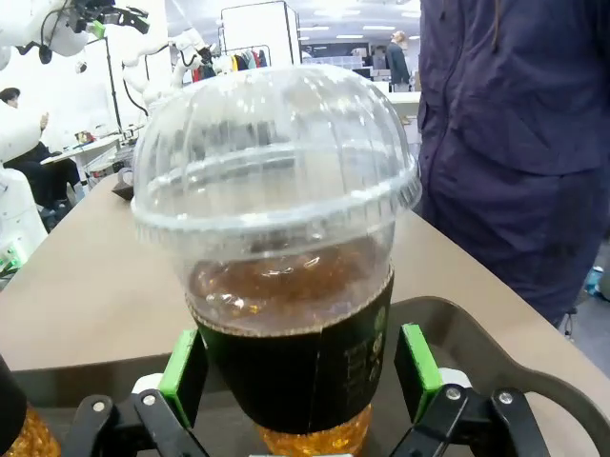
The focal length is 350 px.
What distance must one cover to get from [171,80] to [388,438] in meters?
2.982

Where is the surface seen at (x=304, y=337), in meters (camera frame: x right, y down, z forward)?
(0.000, 0.026, 0.088)

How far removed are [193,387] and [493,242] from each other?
1.367 ft

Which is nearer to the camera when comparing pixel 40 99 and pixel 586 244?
pixel 586 244

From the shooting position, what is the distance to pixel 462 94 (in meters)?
0.391

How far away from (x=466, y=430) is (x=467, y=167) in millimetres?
403

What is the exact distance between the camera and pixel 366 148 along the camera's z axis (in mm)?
88

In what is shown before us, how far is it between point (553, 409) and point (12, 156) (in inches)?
40.84

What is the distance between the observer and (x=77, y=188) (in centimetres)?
273.4

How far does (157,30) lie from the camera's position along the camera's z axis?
326.0cm

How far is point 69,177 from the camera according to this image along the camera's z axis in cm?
263.6

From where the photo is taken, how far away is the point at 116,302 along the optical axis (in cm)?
31.6

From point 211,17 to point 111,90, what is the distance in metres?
2.797

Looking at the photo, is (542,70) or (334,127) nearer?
(334,127)

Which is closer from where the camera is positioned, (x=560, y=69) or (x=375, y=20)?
(x=560, y=69)

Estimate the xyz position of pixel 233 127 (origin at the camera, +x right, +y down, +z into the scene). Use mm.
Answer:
(-18, -28, 82)

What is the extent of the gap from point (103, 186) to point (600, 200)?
0.987 meters

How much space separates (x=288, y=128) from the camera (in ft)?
0.273

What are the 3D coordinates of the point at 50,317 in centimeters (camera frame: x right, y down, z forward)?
(-27.5, 8.7, 29.4)

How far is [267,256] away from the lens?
0.082 m

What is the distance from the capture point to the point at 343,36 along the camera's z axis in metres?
4.844

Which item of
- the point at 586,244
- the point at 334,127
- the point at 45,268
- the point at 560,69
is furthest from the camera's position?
the point at 45,268

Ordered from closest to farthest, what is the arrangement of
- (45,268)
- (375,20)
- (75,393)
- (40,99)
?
(75,393) → (45,268) → (40,99) → (375,20)
